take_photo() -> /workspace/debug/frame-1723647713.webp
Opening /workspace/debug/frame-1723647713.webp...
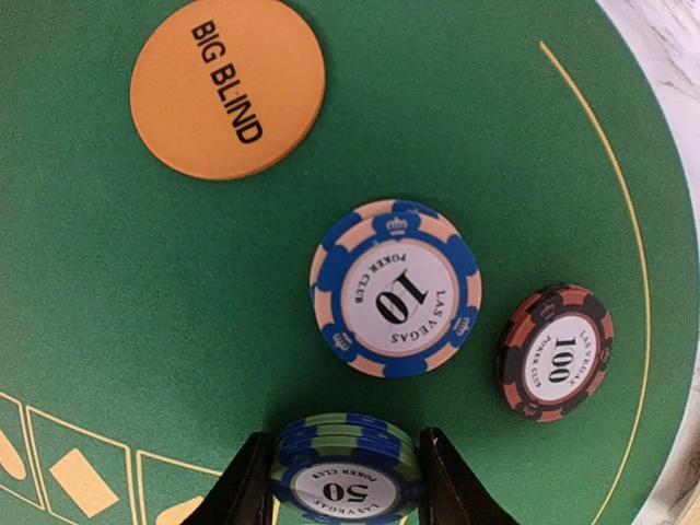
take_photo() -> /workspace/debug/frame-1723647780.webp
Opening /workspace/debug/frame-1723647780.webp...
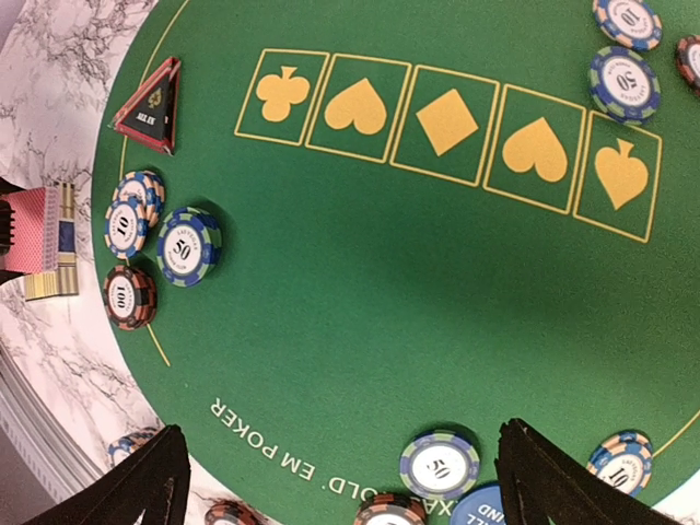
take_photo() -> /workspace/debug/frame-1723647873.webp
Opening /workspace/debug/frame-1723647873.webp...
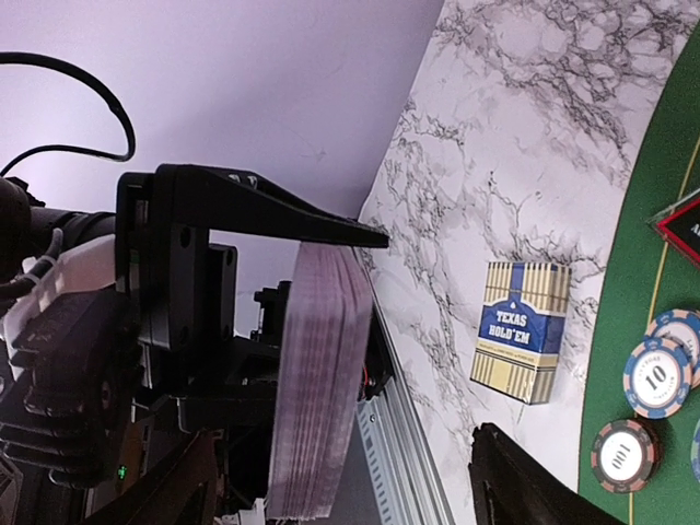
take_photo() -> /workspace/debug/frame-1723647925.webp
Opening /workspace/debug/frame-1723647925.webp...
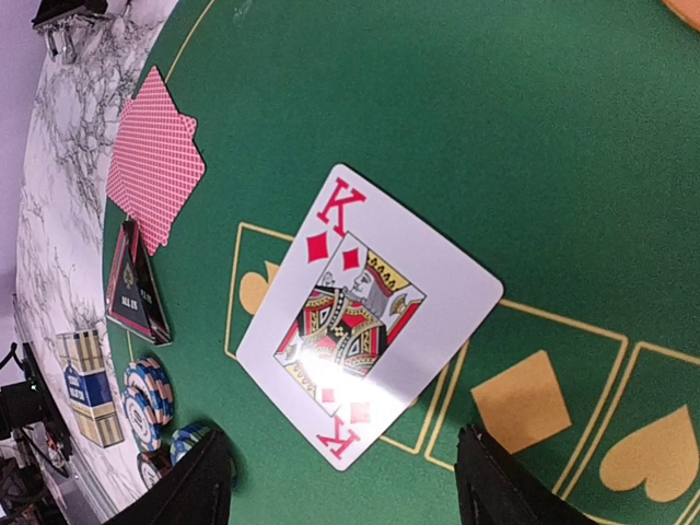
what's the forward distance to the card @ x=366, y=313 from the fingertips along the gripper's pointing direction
approximately 3.3 cm
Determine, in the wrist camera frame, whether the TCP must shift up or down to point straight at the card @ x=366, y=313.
up
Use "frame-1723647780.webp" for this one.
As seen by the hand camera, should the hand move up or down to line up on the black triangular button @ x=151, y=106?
up
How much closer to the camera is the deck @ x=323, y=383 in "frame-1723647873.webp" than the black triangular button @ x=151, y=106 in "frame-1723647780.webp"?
13.9 cm
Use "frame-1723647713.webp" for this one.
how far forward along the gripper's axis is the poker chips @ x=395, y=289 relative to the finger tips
approximately 1.3 cm
